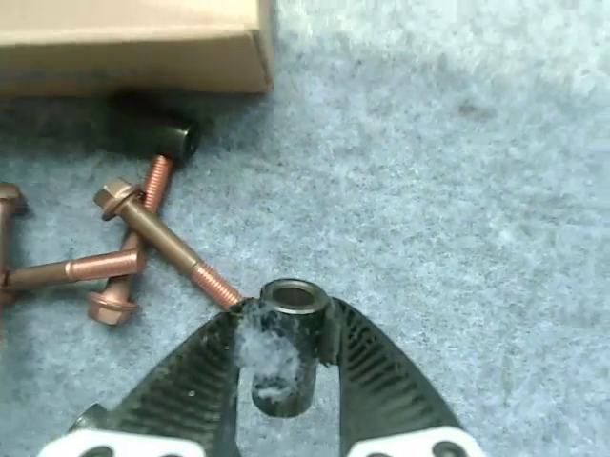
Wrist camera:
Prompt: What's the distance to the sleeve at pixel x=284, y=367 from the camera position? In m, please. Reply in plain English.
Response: The distance from the camera to the sleeve at pixel x=284, y=367 is 0.111 m.

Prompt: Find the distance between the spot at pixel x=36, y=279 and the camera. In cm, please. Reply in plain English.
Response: The depth of the spot at pixel x=36, y=279 is 17.2 cm.

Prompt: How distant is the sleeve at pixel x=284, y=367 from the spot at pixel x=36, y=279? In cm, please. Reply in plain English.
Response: The real-world distance between the spot at pixel x=36, y=279 and the sleeve at pixel x=284, y=367 is approximately 12.1 cm.

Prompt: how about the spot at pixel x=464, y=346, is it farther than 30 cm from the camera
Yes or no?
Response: no

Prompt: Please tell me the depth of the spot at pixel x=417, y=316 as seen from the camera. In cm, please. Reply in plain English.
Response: The spot at pixel x=417, y=316 appears at a camera distance of 18.5 cm.

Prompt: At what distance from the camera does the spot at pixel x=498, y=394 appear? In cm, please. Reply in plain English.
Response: The z-distance from the camera to the spot at pixel x=498, y=394 is 18.5 cm.

